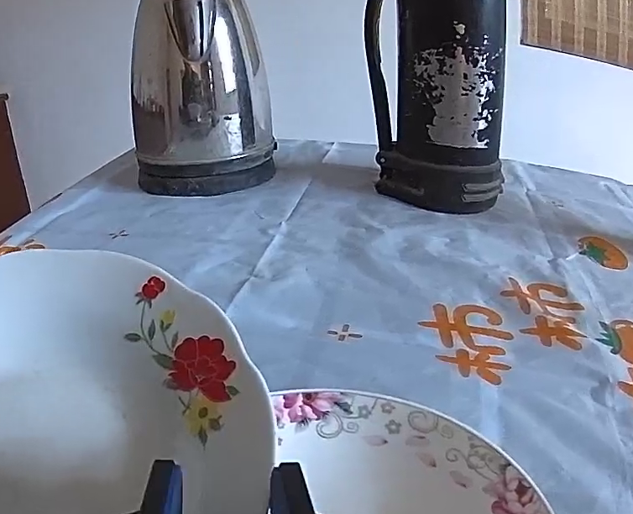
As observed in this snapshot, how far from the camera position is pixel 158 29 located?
0.475m

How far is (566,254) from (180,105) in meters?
0.401

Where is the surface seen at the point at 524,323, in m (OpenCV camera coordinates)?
(0.142, 0.040, 0.328)

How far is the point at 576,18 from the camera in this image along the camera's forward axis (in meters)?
1.463

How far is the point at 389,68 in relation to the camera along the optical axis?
1662mm

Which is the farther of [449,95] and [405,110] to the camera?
[405,110]

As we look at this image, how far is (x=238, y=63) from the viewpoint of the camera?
1.686 feet

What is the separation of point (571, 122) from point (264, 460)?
1.827 meters

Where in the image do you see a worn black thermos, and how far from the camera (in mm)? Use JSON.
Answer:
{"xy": [442, 50], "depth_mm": 434}

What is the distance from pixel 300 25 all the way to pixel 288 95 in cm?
26.3

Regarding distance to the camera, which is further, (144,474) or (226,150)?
(226,150)

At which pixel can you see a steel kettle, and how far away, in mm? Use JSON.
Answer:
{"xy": [198, 92], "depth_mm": 507}

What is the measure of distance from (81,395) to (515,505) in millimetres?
162

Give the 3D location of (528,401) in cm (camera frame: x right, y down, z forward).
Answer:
(12.0, 7.4, 26.2)

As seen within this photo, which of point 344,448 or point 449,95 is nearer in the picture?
point 344,448

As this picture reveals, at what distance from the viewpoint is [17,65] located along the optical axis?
194.5 centimetres

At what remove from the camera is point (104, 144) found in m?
2.053

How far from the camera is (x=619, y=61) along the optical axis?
147.4 cm

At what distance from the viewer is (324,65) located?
1.717m
